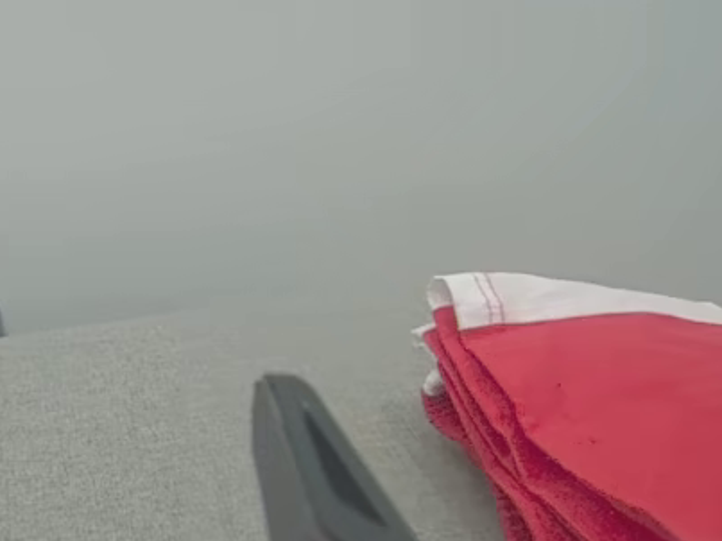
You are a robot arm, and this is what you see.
**Question:** How far from the camera would you say the spot at pixel (534, 479) is? [millimeters] Roughly is fine.
**Answer:** 277 mm

**Question:** Is the spot at pixel (446, 235) more distant from the camera than 300 mm? (Y/N)
**Answer:** Y

**Question:** If you stretched a string from the spot at pixel (498, 113) straight to the spot at pixel (312, 224), how long would it be? [millimeters] Roughly is fine.
**Answer:** 166 mm

**Question:** Figure out whether the spot at pixel (212, 504) or the spot at pixel (312, 224) is nearer the camera.
**Answer:** The spot at pixel (212, 504)

